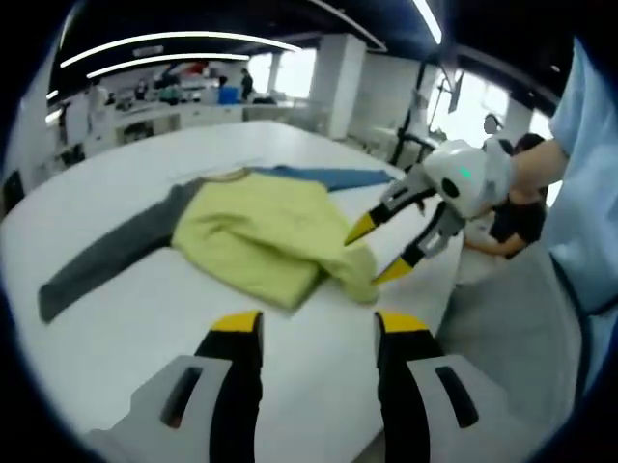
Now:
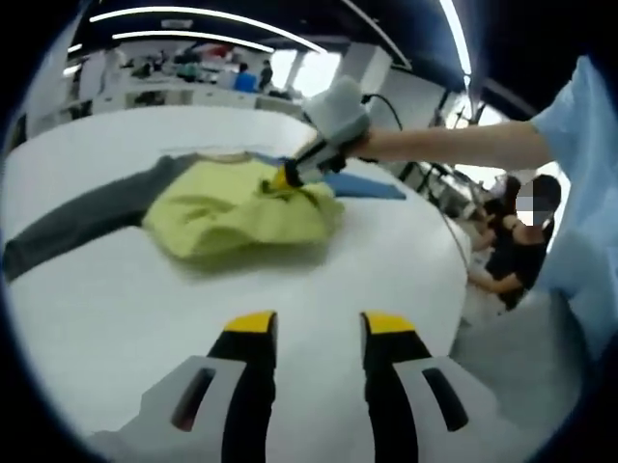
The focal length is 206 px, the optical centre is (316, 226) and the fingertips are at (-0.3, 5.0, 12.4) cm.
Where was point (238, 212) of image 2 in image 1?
[250, 222]
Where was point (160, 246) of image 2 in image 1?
[192, 262]
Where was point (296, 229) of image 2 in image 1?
[303, 229]
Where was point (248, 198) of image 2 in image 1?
[256, 208]
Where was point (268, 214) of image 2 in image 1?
[276, 220]
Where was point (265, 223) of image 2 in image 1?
[275, 228]
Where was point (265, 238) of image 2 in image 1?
[275, 240]
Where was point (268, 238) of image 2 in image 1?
[279, 240]
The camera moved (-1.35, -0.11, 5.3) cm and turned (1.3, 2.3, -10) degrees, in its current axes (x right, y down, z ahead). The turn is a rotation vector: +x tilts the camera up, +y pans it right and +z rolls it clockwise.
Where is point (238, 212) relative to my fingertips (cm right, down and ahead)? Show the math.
Same point in image 1: (250, 222)
Lens distortion: small
Corrected for the turn = (250, 222) rotated by (-1.3, -2.3, 10) degrees = (242, 214)
Parallax in x = 242 - 238 = 4 px, too small to triangulate
Estimated depth: about 19.8 cm
Right of the camera: about -7.9 cm
Down from the camera: about -1.4 cm
Offset = (right, down, depth) - fingertips = (-7.9, -1.4, 19.8) - (-0.3, 5.0, 12.4) = (-7.6, -6.4, 7.4) cm
Would the fingertips close on that exact spot? no
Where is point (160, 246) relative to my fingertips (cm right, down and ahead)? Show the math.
Same point in image 1: (192, 262)
Lens distortion: too large to triangulate
Estimated depth: about 16.8 cm
Right of the camera: about -16.3 cm
Down from the camera: about 2.1 cm
Offset = (right, down, depth) - fingertips = (-16.3, 2.1, 16.8) - (-0.3, 5.0, 12.4) = (-16.0, -2.9, 4.4) cm
Would the fingertips close on that exact spot? no
